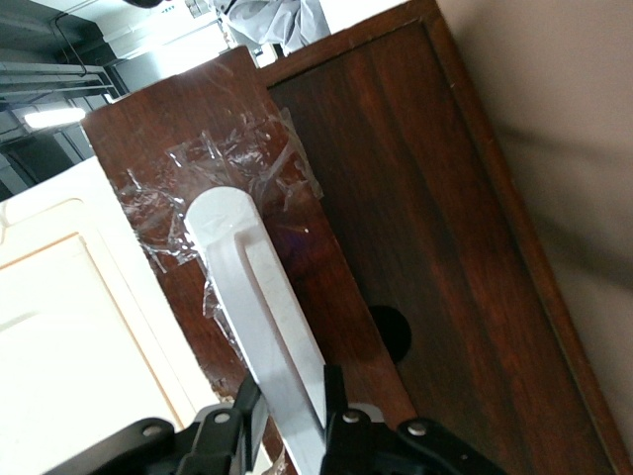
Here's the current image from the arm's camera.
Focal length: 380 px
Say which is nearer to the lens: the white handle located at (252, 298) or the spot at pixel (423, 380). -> white handle located at (252, 298)
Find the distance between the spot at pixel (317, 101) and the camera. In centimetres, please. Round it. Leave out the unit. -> 22
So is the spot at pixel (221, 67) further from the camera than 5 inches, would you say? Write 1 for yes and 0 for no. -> 1
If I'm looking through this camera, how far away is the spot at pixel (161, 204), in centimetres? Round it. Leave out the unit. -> 17
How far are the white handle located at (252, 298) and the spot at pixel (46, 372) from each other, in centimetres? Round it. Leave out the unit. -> 18
